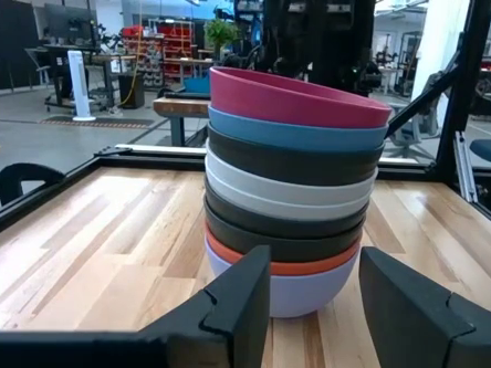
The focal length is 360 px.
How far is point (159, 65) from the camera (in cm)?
549.0
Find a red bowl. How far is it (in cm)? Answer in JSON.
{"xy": [253, 94], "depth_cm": 22.0}
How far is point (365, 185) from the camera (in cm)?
26.6
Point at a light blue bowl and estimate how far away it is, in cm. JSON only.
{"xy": [260, 132], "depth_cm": 22.8}
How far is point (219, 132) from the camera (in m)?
0.244
